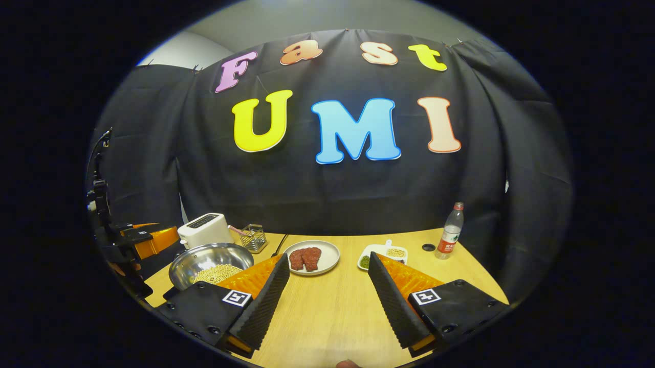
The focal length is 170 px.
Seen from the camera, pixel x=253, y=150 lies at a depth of 69 cm.
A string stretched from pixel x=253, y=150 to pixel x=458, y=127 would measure 96 cm.
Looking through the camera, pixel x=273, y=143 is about 67 cm away.
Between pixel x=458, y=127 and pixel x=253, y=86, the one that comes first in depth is pixel x=458, y=127.
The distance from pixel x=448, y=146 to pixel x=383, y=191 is 38 cm.
